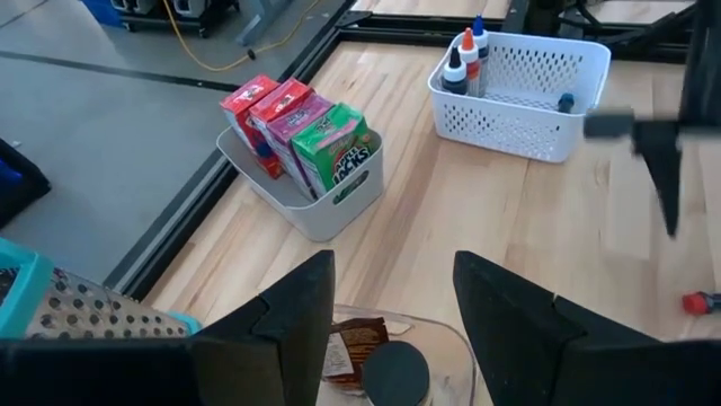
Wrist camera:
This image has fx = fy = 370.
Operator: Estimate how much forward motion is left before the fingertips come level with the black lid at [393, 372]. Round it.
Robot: The black lid at [393, 372]: 9 centimeters.
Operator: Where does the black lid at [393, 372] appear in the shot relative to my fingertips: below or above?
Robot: The black lid at [393, 372] appears below the fingertips in the shot.
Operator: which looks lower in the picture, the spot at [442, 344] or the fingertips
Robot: The spot at [442, 344] is lower in the picture.
